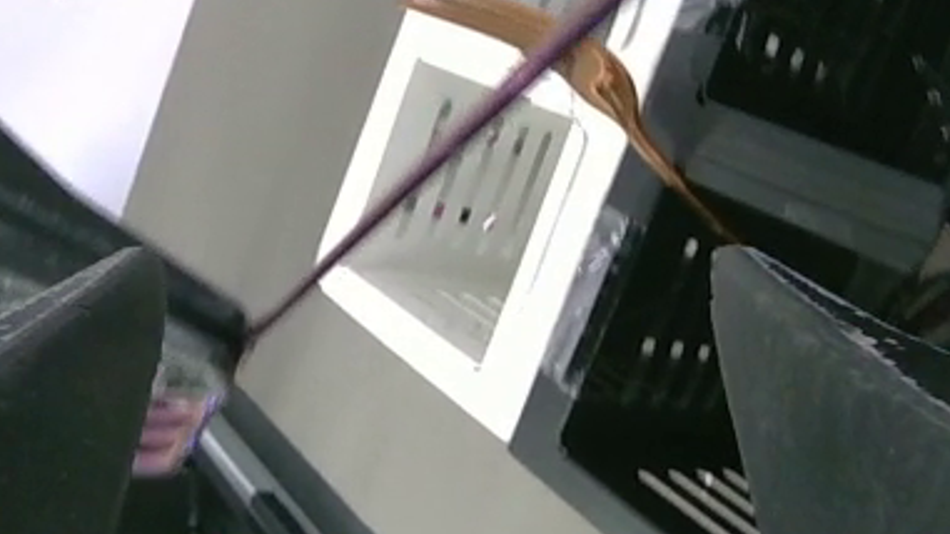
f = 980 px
(1) How far to go forward till I'm level with the white slotted plastic caddy?
a) 2.3 cm b) 20.2 cm c) 9.8 cm d) 4.8 cm
Solution: c)
(2) Side offset from my fingertips to the white slotted plastic caddy?
Solution: Right 0.3 cm.
